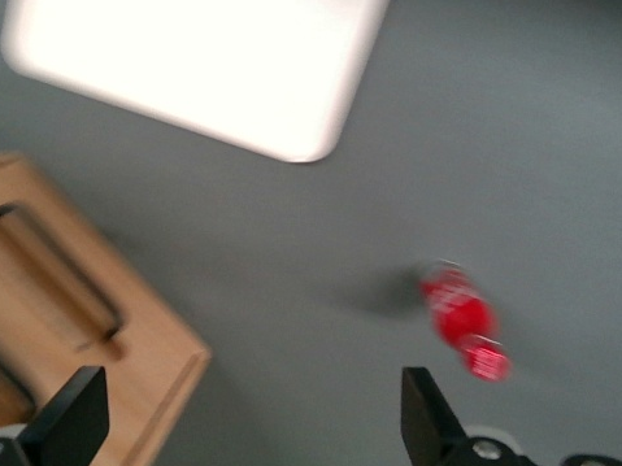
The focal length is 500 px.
Point <53, 20> is how far from the camera? Roughly is fine. 529 mm
How much distance separates the camera from point <312, 271>? Roughly is fine. 592 mm
depth from camera for point <90, 125>
Roughly is fine. 561 mm
